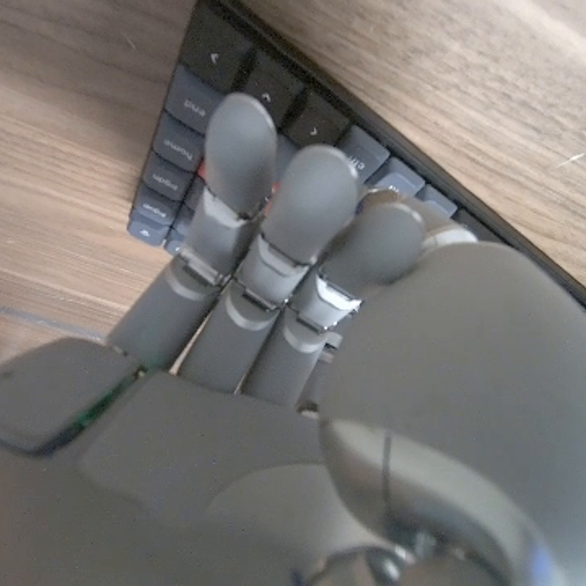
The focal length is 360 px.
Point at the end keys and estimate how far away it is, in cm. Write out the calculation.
Position in the image: (201, 98)
Edges: (178, 120), (202, 83)
Span in the image = √((202 - 178)² + (120 - 83)²) = 44 px
Physical span ≈ 1.5 cm
Depth = focal length × physical span / span in the image = 360 × 1.5 / 44 = 12.3 cm
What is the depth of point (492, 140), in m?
0.140
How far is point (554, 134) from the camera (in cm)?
13.4
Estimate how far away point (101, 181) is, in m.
0.190
